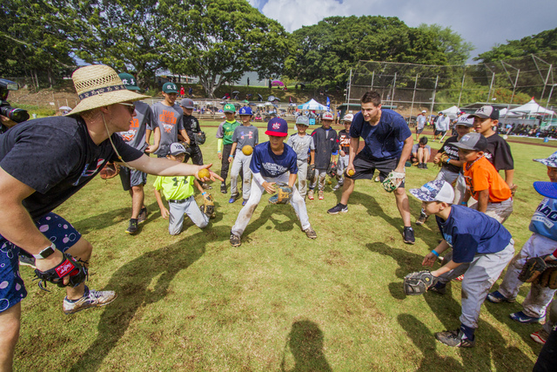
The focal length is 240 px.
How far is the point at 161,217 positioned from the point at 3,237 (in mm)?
3483

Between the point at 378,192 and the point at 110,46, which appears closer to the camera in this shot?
the point at 378,192

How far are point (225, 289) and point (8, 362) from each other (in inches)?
75.2

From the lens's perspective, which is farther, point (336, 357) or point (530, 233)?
point (530, 233)

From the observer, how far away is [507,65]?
82.8 feet

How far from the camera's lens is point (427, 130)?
2752 cm

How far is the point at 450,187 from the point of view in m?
2.56

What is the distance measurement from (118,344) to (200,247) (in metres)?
1.78

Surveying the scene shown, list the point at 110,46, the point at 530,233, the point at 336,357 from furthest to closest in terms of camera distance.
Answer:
the point at 110,46 > the point at 530,233 > the point at 336,357

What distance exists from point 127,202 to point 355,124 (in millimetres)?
5628

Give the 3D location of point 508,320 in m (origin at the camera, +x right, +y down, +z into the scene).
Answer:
(2.73, 1.59, 2.84)

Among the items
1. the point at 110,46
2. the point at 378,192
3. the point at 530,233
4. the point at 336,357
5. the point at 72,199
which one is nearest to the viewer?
the point at 336,357

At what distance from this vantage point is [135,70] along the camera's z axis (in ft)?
126

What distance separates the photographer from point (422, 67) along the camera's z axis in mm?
27000

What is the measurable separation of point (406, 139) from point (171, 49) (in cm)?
4294

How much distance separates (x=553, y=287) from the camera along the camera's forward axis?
2219mm

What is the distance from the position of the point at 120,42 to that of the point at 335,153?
43.5 meters

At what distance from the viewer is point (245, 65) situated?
42.1 meters

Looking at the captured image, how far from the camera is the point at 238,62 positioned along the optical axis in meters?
41.5

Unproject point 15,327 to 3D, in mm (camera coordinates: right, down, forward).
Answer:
(-1881, 1007, 1709)

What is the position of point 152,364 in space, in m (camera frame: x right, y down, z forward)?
(-1.16, 1.65, 2.21)

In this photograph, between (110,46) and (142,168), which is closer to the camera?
(142,168)

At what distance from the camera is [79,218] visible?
494 centimetres
